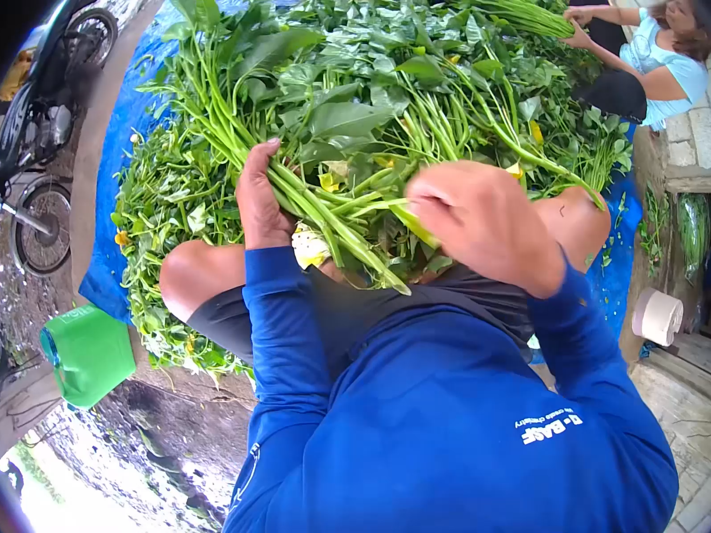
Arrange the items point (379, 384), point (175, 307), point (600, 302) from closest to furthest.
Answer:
point (379, 384) → point (175, 307) → point (600, 302)

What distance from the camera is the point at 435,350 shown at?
28.7cm

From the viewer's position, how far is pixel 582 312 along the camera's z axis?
0.194 meters

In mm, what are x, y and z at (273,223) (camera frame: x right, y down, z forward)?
(-102, -53, 324)

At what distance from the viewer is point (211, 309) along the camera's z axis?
1.105 ft

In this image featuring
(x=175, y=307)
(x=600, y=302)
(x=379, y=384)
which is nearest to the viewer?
(x=379, y=384)

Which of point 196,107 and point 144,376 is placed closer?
point 196,107

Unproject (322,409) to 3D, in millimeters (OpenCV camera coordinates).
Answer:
(-47, 189, 326)

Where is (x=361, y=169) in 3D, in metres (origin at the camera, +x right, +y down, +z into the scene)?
(0.009, -0.182, 0.493)

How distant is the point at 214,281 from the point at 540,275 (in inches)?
14.24

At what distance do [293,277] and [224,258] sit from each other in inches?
3.79

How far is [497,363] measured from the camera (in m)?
0.256

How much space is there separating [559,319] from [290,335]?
1.010 feet

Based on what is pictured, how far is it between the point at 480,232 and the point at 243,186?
0.266m

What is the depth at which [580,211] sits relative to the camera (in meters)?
0.322

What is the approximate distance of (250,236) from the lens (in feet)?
1.036

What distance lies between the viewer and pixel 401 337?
0.319 metres

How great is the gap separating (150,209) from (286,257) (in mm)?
489

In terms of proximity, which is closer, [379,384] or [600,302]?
[379,384]

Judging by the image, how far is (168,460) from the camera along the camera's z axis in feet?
3.796

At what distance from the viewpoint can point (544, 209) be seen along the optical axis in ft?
1.215

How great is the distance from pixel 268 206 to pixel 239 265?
0.277 ft

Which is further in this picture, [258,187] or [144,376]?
[144,376]
